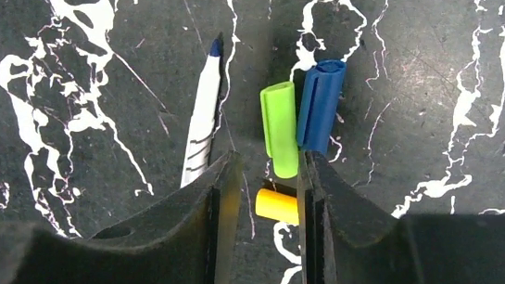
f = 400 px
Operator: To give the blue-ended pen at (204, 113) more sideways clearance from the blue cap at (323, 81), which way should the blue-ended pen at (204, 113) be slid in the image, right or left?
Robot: left
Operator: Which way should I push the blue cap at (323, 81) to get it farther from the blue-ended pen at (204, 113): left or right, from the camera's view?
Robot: right
